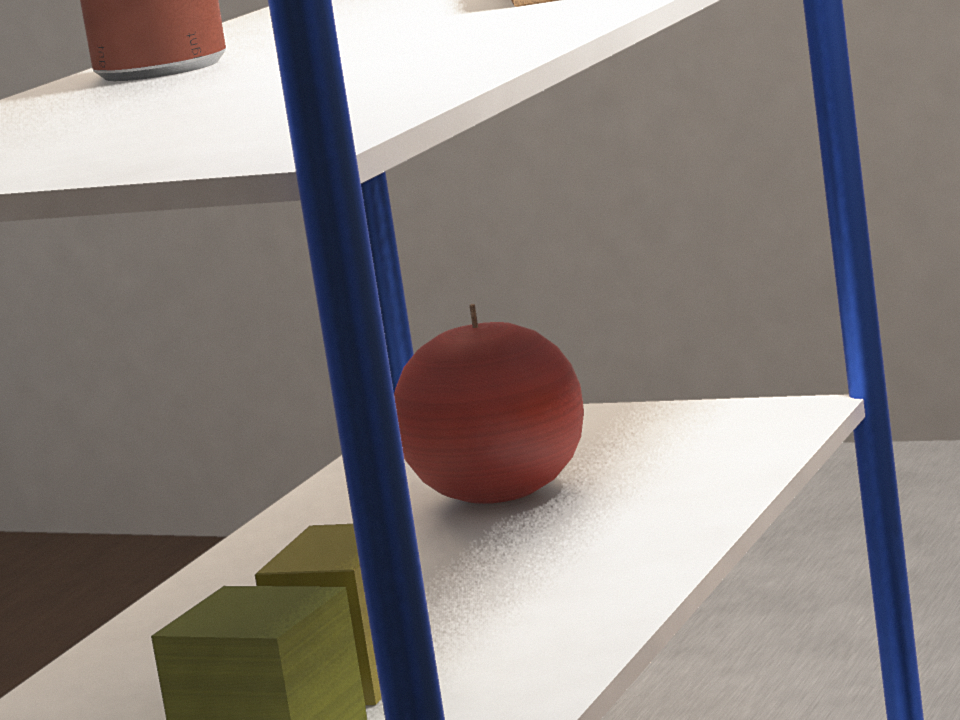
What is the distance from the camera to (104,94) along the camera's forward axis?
40.12 inches

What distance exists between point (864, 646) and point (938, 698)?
0.329ft

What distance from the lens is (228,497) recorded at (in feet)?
16.278

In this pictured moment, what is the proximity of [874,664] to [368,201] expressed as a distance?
440mm

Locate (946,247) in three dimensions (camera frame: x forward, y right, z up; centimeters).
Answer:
(417.1, 71.7, 17.3)

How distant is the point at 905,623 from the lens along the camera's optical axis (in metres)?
1.296

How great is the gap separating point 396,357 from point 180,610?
11.12 inches

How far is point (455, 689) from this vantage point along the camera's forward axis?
973mm

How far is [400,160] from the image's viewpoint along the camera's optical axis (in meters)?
0.815

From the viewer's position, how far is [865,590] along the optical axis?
1688mm

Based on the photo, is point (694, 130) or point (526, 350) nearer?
point (526, 350)

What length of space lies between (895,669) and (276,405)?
359.8 centimetres

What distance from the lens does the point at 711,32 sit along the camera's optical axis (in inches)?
167.57

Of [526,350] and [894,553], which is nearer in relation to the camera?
[526,350]

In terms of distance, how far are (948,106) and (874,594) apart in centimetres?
290.0

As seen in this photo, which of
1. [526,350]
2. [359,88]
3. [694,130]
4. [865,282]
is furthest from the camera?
[694,130]

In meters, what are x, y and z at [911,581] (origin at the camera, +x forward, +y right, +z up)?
(1.691, 0.269, -0.138)

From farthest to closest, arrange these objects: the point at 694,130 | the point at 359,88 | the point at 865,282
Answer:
the point at 694,130 > the point at 865,282 > the point at 359,88

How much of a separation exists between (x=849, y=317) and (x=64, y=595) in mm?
3658

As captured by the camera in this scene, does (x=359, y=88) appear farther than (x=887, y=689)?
No

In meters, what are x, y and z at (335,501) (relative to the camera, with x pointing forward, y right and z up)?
(1.231, -0.066, -0.064)

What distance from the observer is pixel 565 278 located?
4.502 metres

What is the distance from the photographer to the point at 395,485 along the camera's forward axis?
78.5 cm
